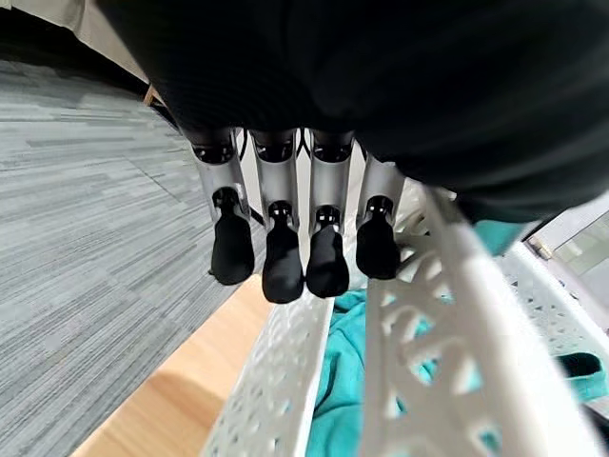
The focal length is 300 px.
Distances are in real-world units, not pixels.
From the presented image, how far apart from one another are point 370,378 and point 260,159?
0.279ft

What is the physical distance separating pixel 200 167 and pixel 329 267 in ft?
0.194

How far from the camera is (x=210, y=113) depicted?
0.070 meters

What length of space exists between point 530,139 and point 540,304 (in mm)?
252

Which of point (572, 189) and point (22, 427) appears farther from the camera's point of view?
point (22, 427)

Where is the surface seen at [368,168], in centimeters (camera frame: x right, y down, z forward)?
(2.0, -2.7, 10.1)

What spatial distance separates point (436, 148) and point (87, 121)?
4.993ft

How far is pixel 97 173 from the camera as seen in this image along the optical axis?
1027 mm

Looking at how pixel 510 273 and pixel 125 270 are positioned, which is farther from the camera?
pixel 125 270

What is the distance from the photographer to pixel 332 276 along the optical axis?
0.105m

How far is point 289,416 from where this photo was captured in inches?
4.13

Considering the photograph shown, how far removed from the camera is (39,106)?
41.78 inches

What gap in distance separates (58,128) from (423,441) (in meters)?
1.426

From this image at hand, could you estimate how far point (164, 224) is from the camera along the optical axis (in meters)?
1.069

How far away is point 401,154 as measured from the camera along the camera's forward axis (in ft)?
0.209

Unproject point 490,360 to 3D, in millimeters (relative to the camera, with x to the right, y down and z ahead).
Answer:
(33, 20, 53)

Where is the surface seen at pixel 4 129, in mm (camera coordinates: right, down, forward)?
(-944, -368, 900)

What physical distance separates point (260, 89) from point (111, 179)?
1.228 m

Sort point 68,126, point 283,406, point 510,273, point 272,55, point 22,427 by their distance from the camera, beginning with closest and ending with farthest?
point 272,55 < point 283,406 < point 510,273 < point 22,427 < point 68,126

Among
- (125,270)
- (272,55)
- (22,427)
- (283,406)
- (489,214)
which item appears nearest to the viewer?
(272,55)

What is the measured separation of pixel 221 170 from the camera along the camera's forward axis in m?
0.106

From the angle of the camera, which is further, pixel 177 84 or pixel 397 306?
pixel 397 306

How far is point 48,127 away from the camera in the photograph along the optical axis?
1023 mm
